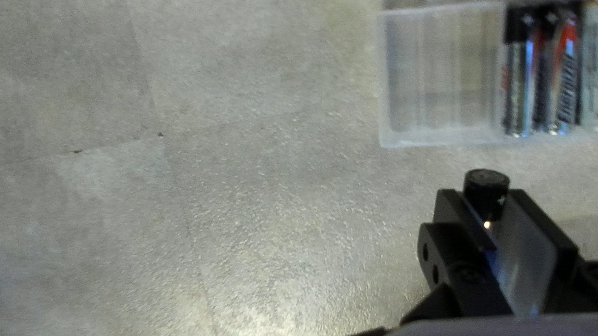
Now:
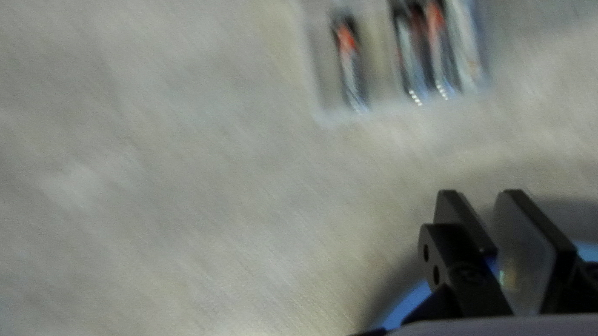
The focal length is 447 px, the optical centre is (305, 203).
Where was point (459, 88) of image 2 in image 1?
[576, 122]
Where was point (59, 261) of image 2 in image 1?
[72, 248]
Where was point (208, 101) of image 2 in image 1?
[251, 93]
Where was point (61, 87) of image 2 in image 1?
[81, 55]
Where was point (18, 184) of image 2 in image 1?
[31, 160]
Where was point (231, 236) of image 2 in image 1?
[261, 251]
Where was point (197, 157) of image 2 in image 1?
[231, 157]
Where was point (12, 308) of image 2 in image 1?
[23, 288]
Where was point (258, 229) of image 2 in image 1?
[293, 248]
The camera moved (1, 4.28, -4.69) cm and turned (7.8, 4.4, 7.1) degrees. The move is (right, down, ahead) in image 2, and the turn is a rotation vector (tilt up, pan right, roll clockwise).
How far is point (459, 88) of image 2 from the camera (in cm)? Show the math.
Same point in image 1: (576, 122)
Lens distortion: small
With the camera's turn undone = (576, 122) rotated by (-7.8, -4.4, -7.1) degrees = (519, 157)
Shift in y = 157 - 88 = 69 px
Pixels from centre = 157 - 203 = -46 px
Depth = (focal length * move down - pixels from centre * move ahead) / shift = (447 * 4.28 - (-46) * (-4.69)) / 69 = (1913.16 - 215.74) / 69 = 1697.42 / 69 = 24.6 cm
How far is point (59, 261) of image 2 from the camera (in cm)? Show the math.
Same point in image 1: (72, 248)
Lens distortion: small
With the camera's turn undone = (72, 248) rotated by (-7.8, -4.4, -7.1) degrees = (31, 347)
Shift in y = 347 - 261 = 86 px
Pixels from centre = 347 - 203 = 144 px
Depth = (focal length * move down - pixels from centre * move ahead) / shift = (447 * 4.28 - 144 * (-4.69)) / 86 = (1913.16 - (-675.36)) / 86 = 2588.52 / 86 = 30.1 cm
